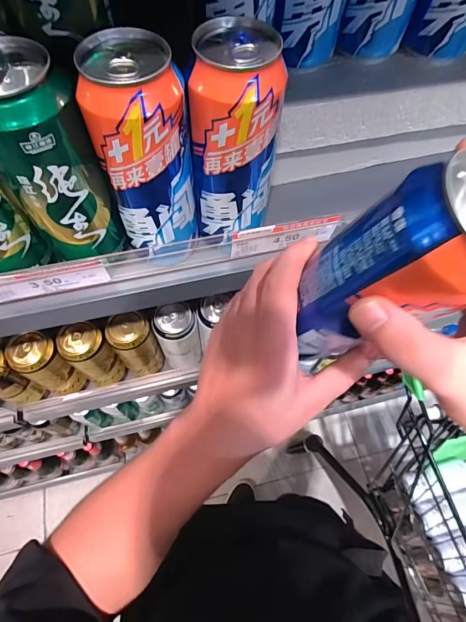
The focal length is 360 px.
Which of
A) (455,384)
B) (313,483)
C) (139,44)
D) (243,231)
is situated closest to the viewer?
(455,384)

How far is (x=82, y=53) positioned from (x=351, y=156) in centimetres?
28.8

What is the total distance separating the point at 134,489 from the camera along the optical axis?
0.901 ft

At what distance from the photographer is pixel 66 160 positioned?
0.233 meters

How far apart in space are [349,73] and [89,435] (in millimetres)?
964

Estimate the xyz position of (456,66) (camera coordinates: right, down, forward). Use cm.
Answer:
(20.7, -22.5, 33.0)

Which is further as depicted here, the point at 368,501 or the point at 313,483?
the point at 313,483

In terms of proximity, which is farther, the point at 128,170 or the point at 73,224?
the point at 73,224

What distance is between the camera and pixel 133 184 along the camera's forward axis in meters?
0.244

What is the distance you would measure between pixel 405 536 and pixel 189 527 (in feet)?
2.589

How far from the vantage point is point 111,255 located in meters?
0.305

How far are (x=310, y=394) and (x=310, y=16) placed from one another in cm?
28.2

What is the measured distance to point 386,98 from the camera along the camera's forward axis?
12.44 inches

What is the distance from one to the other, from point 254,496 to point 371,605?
3.712ft

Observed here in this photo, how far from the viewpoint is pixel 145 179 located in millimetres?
240

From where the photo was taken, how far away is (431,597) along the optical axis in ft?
2.748

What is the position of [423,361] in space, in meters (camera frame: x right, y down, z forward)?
(0.086, 0.023, 0.161)

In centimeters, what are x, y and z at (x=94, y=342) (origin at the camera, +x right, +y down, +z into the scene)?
(-19.5, 4.4, 50.3)

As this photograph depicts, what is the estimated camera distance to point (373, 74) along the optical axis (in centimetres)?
31.9

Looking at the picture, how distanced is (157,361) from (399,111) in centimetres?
48.3

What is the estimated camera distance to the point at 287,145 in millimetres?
331

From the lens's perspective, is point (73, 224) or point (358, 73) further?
point (358, 73)

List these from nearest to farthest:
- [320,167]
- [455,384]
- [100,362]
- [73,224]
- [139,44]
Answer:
[455,384]
[139,44]
[73,224]
[320,167]
[100,362]
